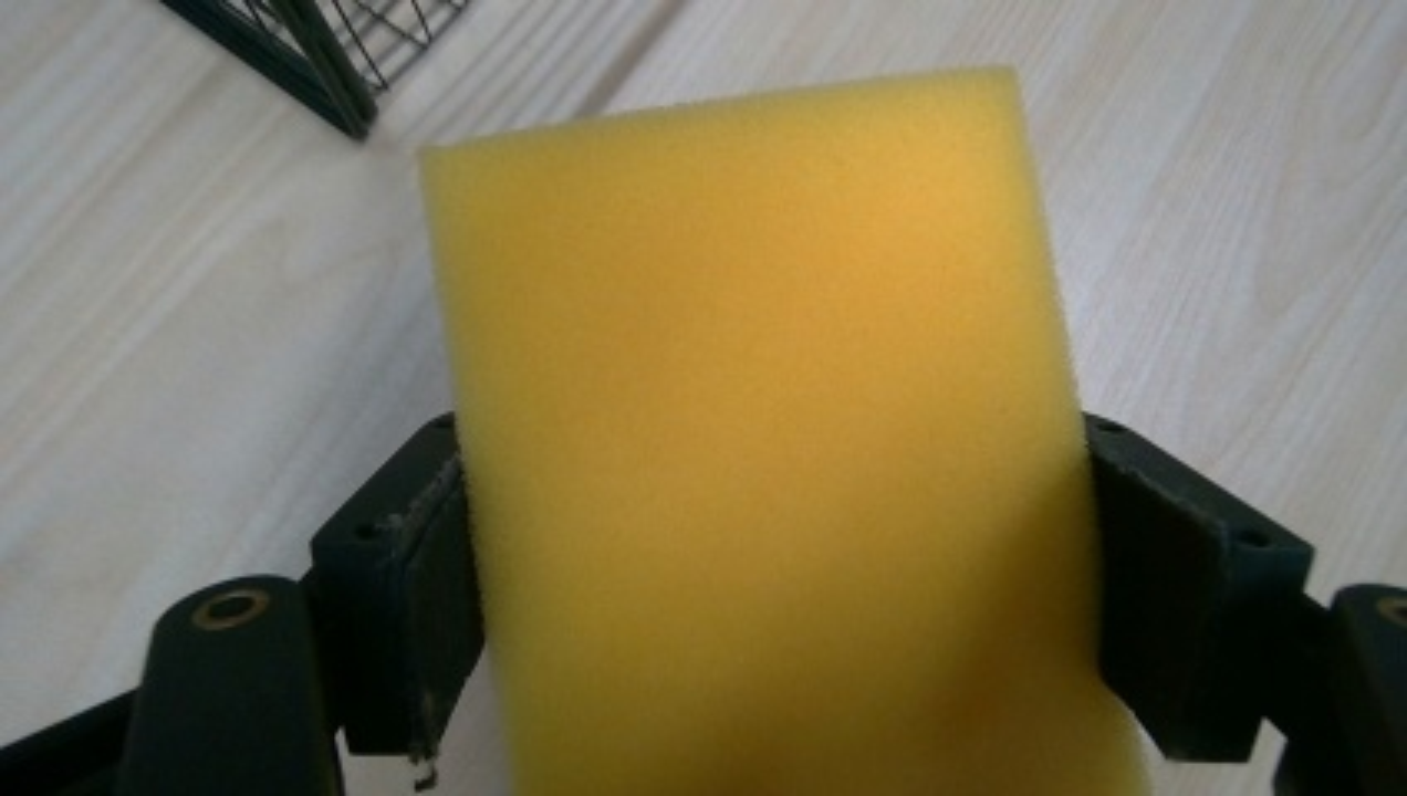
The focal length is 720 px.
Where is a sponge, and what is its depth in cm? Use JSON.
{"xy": [764, 389], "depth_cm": 7.4}
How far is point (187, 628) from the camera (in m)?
0.061
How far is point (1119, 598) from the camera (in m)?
0.079
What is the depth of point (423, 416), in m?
0.144
